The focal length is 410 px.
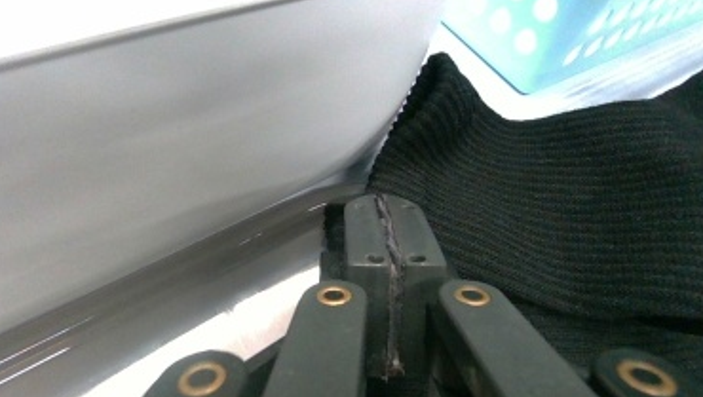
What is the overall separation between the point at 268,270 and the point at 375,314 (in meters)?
0.05

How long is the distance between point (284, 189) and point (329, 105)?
0.108ft

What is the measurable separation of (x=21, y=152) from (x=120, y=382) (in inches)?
2.54

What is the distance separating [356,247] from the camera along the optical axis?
8.3cm

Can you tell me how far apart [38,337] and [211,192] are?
5.6 centimetres

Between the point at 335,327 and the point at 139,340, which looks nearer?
the point at 335,327

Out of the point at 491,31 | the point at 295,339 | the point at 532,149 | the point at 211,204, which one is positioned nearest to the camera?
the point at 295,339

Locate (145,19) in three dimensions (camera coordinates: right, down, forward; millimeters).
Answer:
(-29, -25, 56)

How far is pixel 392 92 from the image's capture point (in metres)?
0.10

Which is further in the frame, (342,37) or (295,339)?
(342,37)

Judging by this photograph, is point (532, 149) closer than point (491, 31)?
Yes

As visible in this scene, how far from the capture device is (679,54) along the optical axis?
0.762 ft

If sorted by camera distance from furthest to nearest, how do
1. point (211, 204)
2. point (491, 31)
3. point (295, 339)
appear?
point (491, 31) > point (211, 204) > point (295, 339)

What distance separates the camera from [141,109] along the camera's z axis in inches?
2.63

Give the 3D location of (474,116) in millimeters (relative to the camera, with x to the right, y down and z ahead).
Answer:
(42, -28, 145)

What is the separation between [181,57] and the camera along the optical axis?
0.210 feet

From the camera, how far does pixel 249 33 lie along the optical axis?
6.8 centimetres

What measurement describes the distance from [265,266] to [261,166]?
0.03 m

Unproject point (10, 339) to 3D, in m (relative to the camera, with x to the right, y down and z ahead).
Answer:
(-0.082, 0.034, 0.095)

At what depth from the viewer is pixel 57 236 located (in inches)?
3.10

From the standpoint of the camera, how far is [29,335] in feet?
0.32

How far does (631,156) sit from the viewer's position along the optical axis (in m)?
0.12

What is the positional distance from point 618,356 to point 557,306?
49 mm
